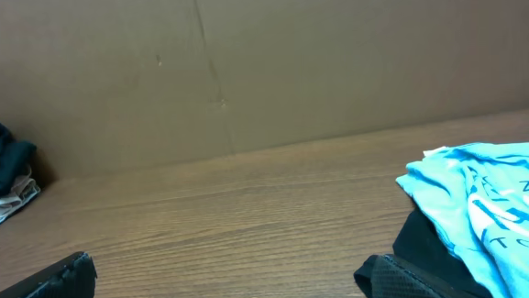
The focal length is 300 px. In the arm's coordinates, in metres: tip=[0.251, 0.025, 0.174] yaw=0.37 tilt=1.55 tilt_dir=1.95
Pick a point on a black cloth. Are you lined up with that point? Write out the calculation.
Black cloth: pixel (427, 244)
Spot straight below the gripper: below the picture
Error right in the picture ≈ 0.157 m
Error up in the picture ≈ 0.157 m
Picture right, in the arm's axes = (cos(yaw), sin(yaw)) = (cos(0.37), sin(0.37)) = (0.932, 0.362)
Picture up, in the arm's axes = (-sin(yaw), cos(yaw)) = (-0.362, 0.932)
Move = error right × picture right + error up × picture up = 0.157 × (0.932, 0.362) + 0.157 × (-0.362, 0.932) = (0.089, 0.203) m
Goal = tip + move = (0.251, 0.025) + (0.089, 0.203) = (0.340, 0.228) m
Length of the move = √(0.089² + 0.203²) = 0.222 m
Lined up (within 0.02 m)? 0.222 ≥ 0.02, so no
